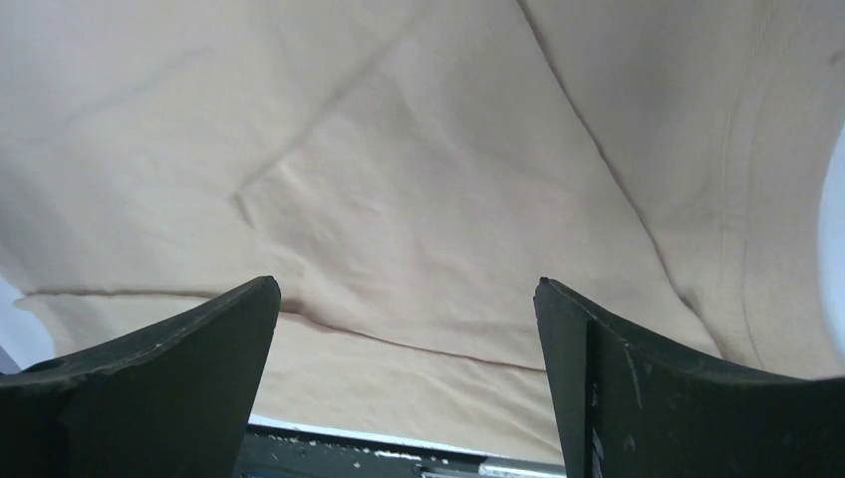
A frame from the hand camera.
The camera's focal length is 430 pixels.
- In 3D, how far are the fingertips from the beige cloth at <344, 148>? Give it in cm.
- 8.9 cm
